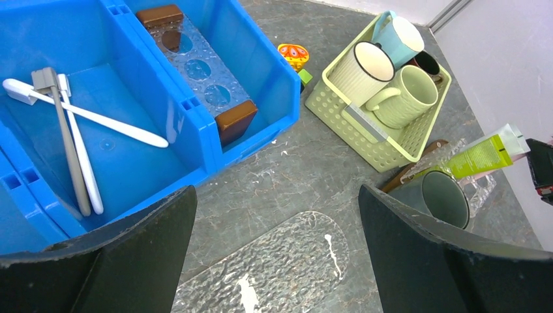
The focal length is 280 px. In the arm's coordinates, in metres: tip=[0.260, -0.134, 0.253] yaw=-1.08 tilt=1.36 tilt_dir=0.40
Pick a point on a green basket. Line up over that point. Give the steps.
Green basket: pixel (390, 147)
Where the gripper would land: (204, 253)
Offset right in the picture ≈ 0.266 m
Offset up in the picture ≈ 0.167 m
Picture right, in the arm's axes = (cos(yaw), sin(yaw)) = (cos(-1.08), sin(-1.08)) = (0.471, -0.882)
Picture up, in the arm's axes = (-sin(yaw), cos(yaw)) = (0.882, 0.471)
Move = offset right * picture right + offset up * picture up = 0.266 * (0.471, -0.882) + 0.167 * (0.882, 0.471) = (0.273, -0.156) m
Target = tip + move = (0.260, -0.134) + (0.273, -0.156) = (0.533, -0.290) m
Distance to move = sqrt(0.273^2 + (-0.156)^2) = 0.314 m
Lined up to begin with (within 0.02 m)? 0.314 >= 0.02, so no
